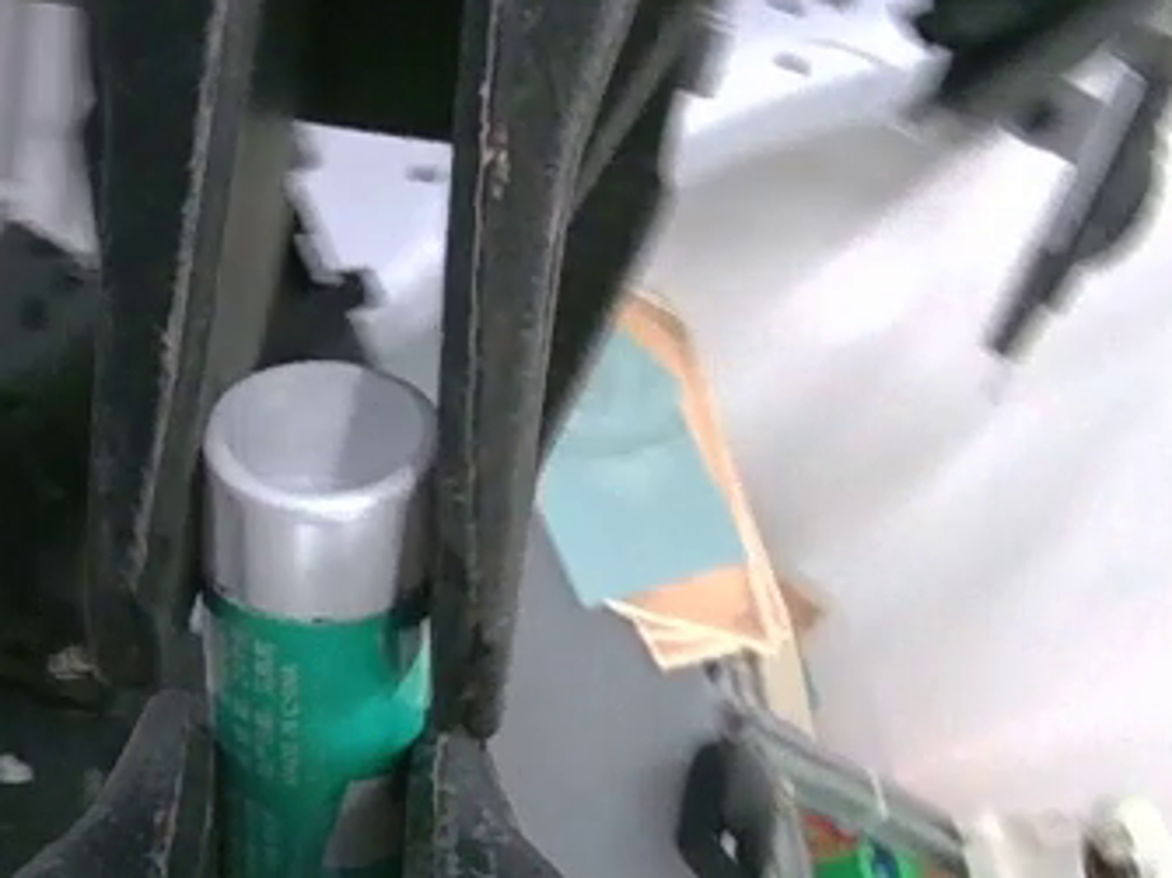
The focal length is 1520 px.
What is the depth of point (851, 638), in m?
1.829
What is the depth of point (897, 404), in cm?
143.3
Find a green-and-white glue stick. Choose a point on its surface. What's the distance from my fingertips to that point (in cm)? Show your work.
Where the fingertips would meet: pixel (339, 729), depth ≈ 14.9 cm
Green-and-white glue stick: pixel (316, 445), depth ≈ 11.3 cm
Forward = object depth − fingertip depth = 11.3 − 14.9 = -3.6 cm
Right of the fingertips ≈ 0.0 cm
Down from the fingertips ≈ -2.5 cm
Straight-line distance = √(forward² + right² + down²) = √((-3.6)² + 0.0² + (-2.5)²) = 4.4 cm
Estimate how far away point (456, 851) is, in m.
0.101
